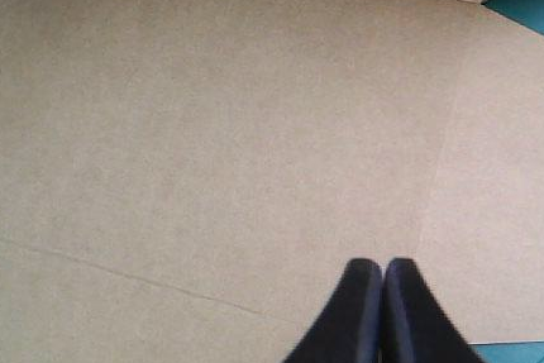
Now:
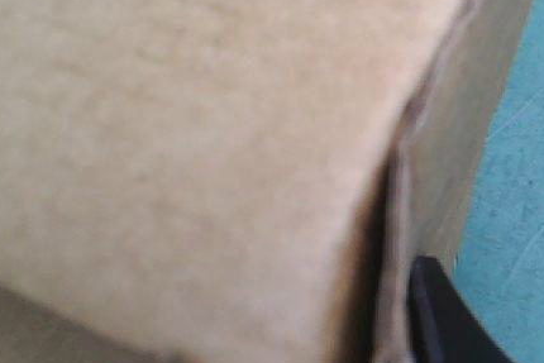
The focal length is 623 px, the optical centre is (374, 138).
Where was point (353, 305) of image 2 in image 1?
on the gripper
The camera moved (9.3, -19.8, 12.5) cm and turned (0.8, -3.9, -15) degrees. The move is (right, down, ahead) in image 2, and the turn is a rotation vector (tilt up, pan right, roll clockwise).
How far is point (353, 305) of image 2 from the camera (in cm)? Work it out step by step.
Same point in image 1: it moves with the camera, so can't triangulate
Estimated depth ~ 9.6 cm
